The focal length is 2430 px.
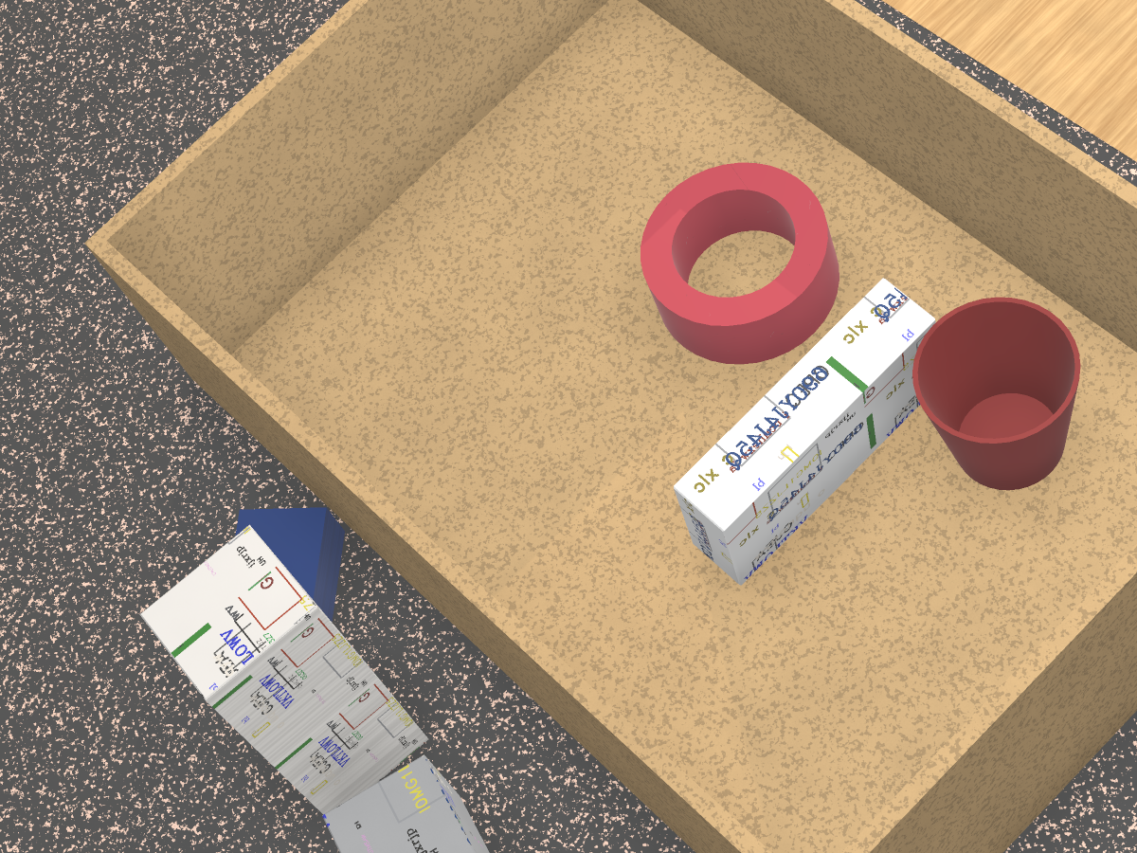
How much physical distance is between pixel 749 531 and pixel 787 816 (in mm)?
159

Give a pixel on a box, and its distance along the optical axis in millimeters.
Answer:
(805,434), 1345 millimeters

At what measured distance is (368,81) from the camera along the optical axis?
1512 mm

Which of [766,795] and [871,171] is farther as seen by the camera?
[871,171]

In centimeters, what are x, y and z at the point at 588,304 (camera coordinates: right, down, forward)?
(1.3, -7.7, 152.9)

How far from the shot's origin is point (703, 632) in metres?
1.407

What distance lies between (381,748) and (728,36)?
507mm

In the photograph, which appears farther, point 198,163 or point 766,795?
point 198,163

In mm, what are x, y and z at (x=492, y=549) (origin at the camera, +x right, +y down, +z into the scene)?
(-46, 74, 1466)

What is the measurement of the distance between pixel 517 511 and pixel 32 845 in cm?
35.3

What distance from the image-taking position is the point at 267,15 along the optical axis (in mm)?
1708

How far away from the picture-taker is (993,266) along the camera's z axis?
147.1 centimetres

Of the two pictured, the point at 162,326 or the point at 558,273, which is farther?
the point at 558,273

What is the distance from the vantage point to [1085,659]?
3.959 feet

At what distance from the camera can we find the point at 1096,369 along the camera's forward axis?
1.423 meters

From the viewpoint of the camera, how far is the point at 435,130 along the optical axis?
158.8cm

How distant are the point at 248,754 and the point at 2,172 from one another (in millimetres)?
498

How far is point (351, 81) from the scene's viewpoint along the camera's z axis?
4.925ft
